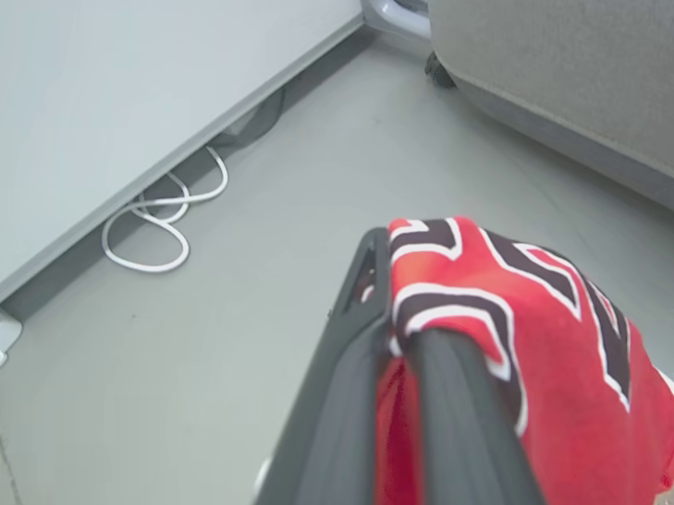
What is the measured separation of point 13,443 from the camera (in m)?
0.566

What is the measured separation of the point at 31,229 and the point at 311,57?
1.412ft

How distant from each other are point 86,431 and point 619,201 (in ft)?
2.159

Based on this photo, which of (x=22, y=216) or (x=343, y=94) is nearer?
(x=22, y=216)

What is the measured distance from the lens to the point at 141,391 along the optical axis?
553mm

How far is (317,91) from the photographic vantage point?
0.751 meters

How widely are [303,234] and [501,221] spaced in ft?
0.831

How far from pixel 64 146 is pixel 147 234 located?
0.555ft

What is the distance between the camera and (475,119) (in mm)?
626

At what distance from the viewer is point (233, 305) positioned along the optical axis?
57.8 cm

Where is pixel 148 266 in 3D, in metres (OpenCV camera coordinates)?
(-0.246, 0.016, 0.647)

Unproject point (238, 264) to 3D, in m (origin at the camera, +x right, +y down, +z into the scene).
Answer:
(-0.123, 0.014, 0.608)

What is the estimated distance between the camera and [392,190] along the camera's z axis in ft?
1.972

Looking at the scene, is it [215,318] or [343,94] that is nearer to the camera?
[215,318]

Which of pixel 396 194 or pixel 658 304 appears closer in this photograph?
pixel 658 304

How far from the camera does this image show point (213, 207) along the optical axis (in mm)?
674

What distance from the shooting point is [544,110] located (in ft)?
1.424

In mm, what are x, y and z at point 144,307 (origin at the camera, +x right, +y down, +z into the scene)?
(-236, 67, 614)

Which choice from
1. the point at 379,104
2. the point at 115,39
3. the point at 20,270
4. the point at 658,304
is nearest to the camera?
the point at 658,304

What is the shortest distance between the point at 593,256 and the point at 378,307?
0.485 metres

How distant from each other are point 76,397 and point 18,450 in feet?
0.248

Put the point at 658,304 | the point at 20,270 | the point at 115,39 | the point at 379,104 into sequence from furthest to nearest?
1. the point at 379,104
2. the point at 20,270
3. the point at 115,39
4. the point at 658,304

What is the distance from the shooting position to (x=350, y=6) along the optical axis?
2.248 ft
